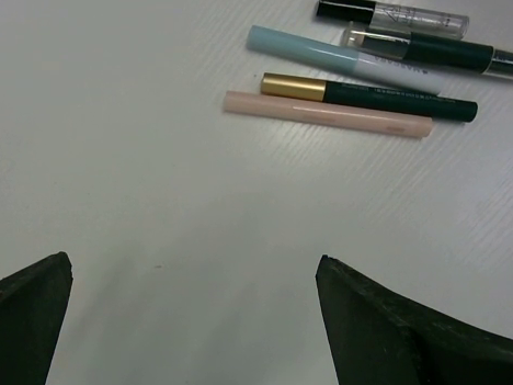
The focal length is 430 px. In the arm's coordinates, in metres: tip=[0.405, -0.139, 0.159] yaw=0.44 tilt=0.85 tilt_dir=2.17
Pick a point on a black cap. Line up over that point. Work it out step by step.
Black cap: at (333, 7)
Spot straight below the gripper: (238, 230)
Offset right in the image ≈ 0.061 m
Offset up in the image ≈ 0.139 m
Image right, in the arm's axes = (cos(yaw), sin(yaw)) = (cos(0.44), sin(0.44)) = (0.905, 0.426)
Image up, in the arm's axes = (-sin(yaw), cos(yaw)) = (-0.426, 0.905)
Move = offset right * image right + offset up * image up = 0.061 * (0.905, 0.426) + 0.139 * (-0.426, 0.905) = (-0.004, 0.152) m
Goal = tip + move = (0.405, -0.139) + (-0.004, 0.152) = (0.401, 0.013) m
Length of the move = sqrt((-0.004)^2 + 0.152^2) = 0.152 m
Lined up before the move (within 0.02 m)? 0.152 >= 0.02, so no
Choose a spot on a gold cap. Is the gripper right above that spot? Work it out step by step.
Gold cap: at (294, 87)
Spot straight below the gripper: (238, 230)
Offset right in the image ≈ 0.037 m
Offset up in the image ≈ 0.092 m
Image right, in the arm's axes = (cos(yaw), sin(yaw)) = (cos(0.44), sin(0.44)) = (0.905, 0.426)
Image up, in the arm's axes = (-sin(yaw), cos(yaw)) = (-0.426, 0.905)
Move = offset right * image right + offset up * image up = 0.037 * (0.905, 0.426) + 0.092 * (-0.426, 0.905) = (-0.006, 0.099) m
Goal = tip + move = (0.405, -0.139) + (-0.006, 0.099) = (0.399, -0.040) m
Length of the move = sqrt((-0.006)^2 + 0.099^2) = 0.099 m
Lined up (within 0.02 m)? 0.099 >= 0.02, so no
